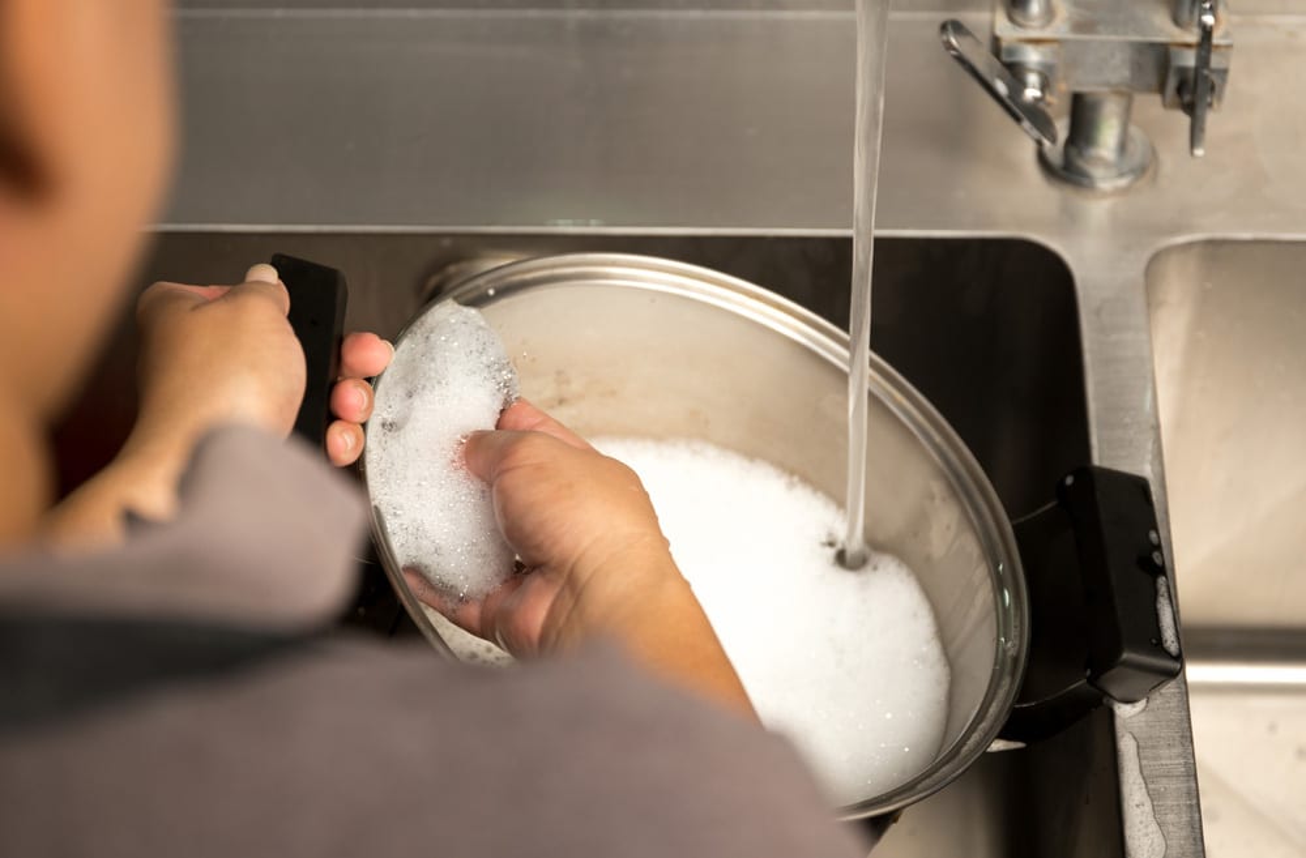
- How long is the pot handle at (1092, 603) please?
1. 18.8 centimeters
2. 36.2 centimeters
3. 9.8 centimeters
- 3.
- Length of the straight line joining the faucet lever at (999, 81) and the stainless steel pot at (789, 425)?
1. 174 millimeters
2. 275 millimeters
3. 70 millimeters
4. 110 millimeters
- 1.
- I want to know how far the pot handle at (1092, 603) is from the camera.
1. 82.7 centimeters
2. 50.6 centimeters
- 1.
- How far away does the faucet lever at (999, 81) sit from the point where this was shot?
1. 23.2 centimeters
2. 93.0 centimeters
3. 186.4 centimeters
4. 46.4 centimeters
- 2.
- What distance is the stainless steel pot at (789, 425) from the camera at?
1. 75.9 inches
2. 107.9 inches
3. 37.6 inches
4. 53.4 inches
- 3.
